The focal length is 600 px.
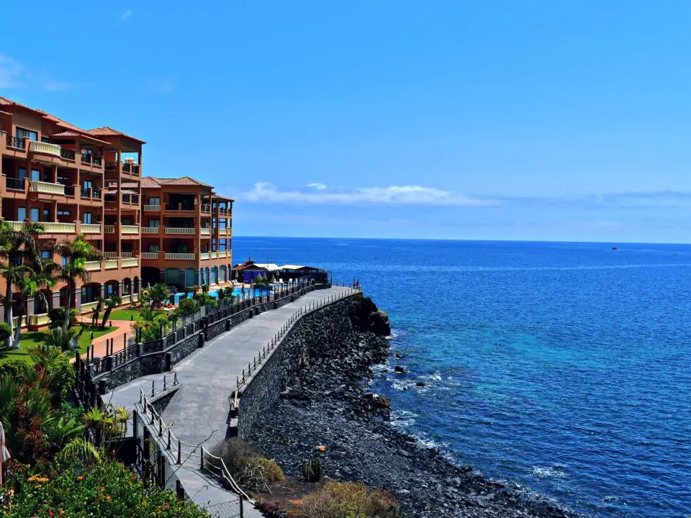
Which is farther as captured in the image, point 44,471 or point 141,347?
point 141,347

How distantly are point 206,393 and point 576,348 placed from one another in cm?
4786

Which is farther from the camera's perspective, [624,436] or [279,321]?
[279,321]

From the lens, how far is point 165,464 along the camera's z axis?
20230 millimetres

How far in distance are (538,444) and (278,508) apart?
22117mm

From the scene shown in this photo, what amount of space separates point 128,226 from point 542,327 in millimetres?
52730

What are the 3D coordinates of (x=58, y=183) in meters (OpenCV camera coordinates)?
(-23.95, -6.34, 50.38)

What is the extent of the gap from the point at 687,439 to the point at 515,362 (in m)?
20.7

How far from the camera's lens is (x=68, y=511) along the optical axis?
14104mm

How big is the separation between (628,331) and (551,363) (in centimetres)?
2633

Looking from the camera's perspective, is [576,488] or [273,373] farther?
[273,373]

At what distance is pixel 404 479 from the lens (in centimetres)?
2870

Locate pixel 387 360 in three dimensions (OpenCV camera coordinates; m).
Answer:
(4.07, 9.77, 57.62)

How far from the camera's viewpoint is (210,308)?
45.4 metres

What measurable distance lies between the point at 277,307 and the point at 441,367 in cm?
1712

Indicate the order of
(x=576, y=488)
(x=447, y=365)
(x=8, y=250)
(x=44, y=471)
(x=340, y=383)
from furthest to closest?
(x=447, y=365) → (x=340, y=383) → (x=8, y=250) → (x=576, y=488) → (x=44, y=471)

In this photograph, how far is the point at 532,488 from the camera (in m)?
30.0

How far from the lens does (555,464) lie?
3290 cm

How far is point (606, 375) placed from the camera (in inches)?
2062

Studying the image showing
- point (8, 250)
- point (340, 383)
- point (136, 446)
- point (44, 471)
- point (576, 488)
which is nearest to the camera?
point (44, 471)

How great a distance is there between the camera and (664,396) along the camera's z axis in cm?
4606

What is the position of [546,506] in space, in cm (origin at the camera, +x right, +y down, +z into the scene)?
(953, 1171, 2812)

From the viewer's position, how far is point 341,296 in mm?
68271
